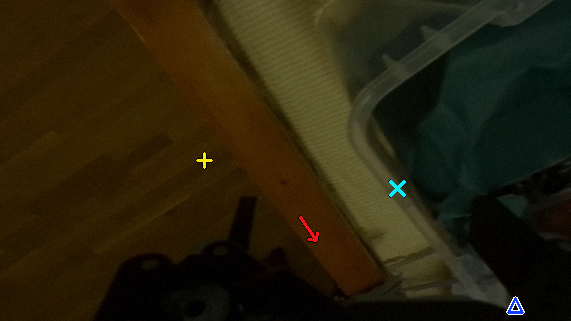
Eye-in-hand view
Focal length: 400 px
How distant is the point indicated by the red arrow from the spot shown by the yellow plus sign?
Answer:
111.2 cm.
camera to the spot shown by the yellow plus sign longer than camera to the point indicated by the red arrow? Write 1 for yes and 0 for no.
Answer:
1
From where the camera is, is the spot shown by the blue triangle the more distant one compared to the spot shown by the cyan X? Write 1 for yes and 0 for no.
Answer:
0
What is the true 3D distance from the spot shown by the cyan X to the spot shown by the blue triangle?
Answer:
20.2 cm.
